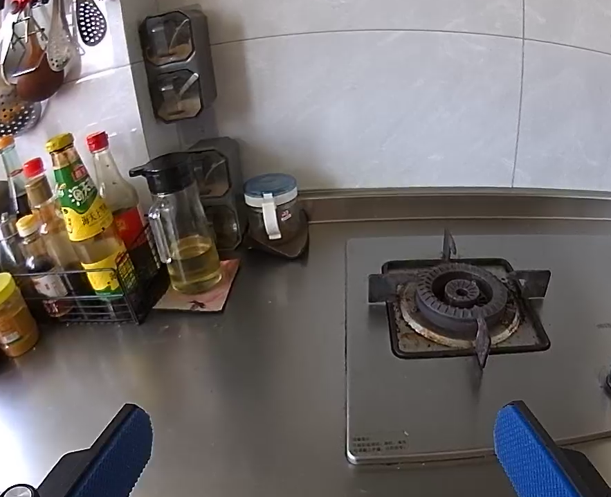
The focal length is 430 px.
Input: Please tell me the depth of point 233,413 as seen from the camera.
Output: 41.1 centimeters
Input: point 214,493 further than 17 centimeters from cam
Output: yes
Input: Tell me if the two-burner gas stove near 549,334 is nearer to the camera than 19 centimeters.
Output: no
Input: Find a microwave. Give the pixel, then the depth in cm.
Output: microwave not found
